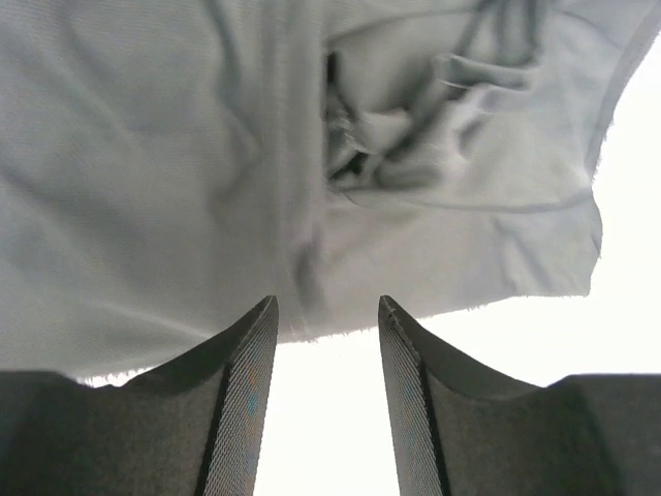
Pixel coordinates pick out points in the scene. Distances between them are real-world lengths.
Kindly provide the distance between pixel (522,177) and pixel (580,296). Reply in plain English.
That's roughly 5.3 inches.

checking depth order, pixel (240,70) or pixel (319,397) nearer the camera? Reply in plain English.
Looks like pixel (240,70).

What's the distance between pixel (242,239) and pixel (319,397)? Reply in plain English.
Approximately 4.4 inches.

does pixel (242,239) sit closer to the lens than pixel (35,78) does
no

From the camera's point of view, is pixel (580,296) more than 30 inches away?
no

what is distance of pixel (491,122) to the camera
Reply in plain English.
Close to 8.6 inches.

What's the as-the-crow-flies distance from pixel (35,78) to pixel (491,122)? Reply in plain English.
My estimate is 8.1 inches.

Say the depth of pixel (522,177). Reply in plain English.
Close to 9.5 inches.

